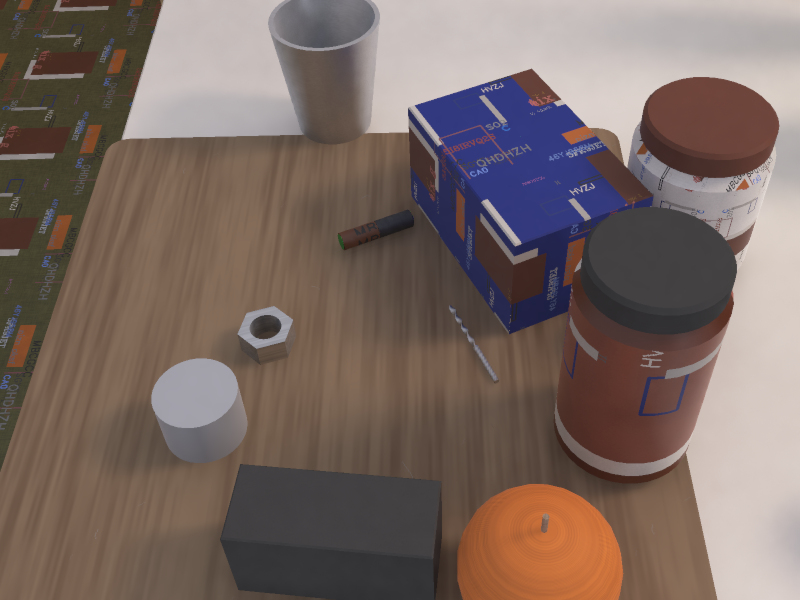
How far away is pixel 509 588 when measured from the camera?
1.201 ft

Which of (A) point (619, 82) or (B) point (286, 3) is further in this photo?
(A) point (619, 82)

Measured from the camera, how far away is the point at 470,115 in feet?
1.747

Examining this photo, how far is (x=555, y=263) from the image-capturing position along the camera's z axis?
0.489 m

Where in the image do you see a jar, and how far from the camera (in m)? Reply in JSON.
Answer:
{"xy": [707, 153], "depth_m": 0.463}

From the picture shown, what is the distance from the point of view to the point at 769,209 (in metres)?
0.574

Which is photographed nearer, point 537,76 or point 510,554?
point 510,554

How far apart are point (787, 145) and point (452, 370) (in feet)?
0.906

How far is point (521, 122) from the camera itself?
1.728ft

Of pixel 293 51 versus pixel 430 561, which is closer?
pixel 430 561

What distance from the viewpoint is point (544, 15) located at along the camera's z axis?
0.719 metres

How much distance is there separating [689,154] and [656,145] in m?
0.018

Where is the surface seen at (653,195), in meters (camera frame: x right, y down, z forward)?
(0.128, -0.053, 0.492)

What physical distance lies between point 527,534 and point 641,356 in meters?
0.081

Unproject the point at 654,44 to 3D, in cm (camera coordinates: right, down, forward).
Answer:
(17.9, -18.0, 69.0)

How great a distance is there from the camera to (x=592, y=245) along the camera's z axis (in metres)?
0.386

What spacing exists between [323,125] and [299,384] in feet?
0.623

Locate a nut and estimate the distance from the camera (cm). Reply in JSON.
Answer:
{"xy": [263, 325], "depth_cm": 51.9}

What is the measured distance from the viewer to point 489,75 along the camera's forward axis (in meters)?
0.673
